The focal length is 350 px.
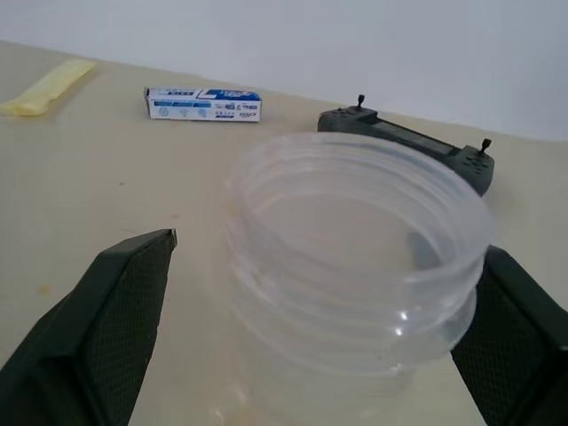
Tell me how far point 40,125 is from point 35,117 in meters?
0.026

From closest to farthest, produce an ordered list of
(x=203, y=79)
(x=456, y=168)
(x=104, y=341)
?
(x=104, y=341) < (x=456, y=168) < (x=203, y=79)

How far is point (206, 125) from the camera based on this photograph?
502 millimetres

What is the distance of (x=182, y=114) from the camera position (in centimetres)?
50.3

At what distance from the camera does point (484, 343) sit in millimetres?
73

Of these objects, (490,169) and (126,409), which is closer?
(126,409)

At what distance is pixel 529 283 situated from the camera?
0.239 feet

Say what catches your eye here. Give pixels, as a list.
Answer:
- wide-mouthed clear cup (355, 258)

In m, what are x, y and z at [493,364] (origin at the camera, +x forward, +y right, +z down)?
(0.073, 0.045, 0.032)

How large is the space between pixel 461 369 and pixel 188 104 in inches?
19.23

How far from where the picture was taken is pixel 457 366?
81 mm

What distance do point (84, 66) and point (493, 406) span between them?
725 mm

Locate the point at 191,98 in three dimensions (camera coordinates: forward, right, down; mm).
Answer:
(496, -125, -160)

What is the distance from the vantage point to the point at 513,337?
6.8 cm

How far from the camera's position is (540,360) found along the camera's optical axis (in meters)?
0.062

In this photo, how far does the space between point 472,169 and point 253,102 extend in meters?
0.309

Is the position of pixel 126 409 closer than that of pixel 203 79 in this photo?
Yes

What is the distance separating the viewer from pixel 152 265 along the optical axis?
0.083 meters
